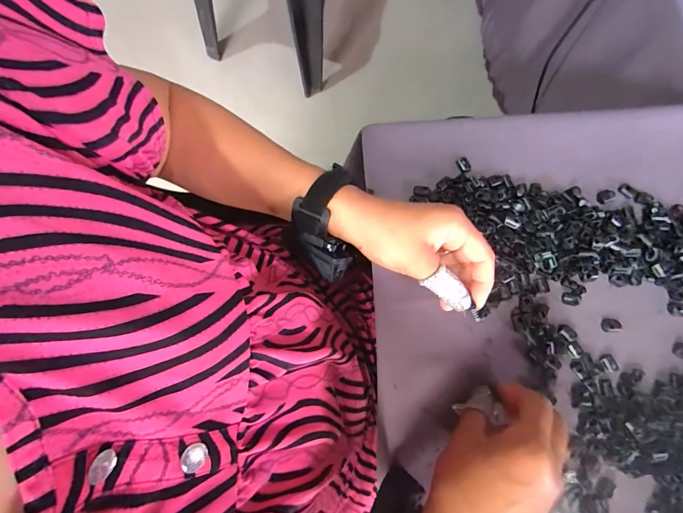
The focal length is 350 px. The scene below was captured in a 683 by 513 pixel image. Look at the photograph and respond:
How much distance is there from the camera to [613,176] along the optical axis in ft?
1.174

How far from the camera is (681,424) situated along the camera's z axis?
309mm

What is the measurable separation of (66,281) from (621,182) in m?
0.466

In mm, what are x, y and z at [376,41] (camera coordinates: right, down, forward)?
(105, -638, 1027)

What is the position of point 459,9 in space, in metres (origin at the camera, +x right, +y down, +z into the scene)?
(0.329, -0.688, 0.963)

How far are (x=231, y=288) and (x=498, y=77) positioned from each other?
0.890m

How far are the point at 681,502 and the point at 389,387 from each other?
264mm

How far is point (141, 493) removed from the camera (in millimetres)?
161

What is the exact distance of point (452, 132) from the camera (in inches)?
13.84

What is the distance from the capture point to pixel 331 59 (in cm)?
100.3

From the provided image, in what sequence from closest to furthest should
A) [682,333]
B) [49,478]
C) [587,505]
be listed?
1. [49,478]
2. [587,505]
3. [682,333]

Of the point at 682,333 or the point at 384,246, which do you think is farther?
the point at 682,333

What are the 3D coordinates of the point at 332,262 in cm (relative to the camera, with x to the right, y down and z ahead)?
(-0.8, 0.6, 31.3)

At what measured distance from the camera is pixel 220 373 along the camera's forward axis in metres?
0.185

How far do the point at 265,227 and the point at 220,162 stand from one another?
0.135m

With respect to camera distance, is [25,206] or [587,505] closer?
[25,206]

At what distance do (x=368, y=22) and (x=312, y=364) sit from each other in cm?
109.5

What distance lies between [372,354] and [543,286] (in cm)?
19.2

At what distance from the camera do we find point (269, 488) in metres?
0.226

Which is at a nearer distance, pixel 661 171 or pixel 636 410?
pixel 636 410

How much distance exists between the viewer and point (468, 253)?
277mm

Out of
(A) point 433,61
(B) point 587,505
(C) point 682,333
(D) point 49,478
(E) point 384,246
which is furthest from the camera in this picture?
(A) point 433,61

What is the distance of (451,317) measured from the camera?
0.330 m
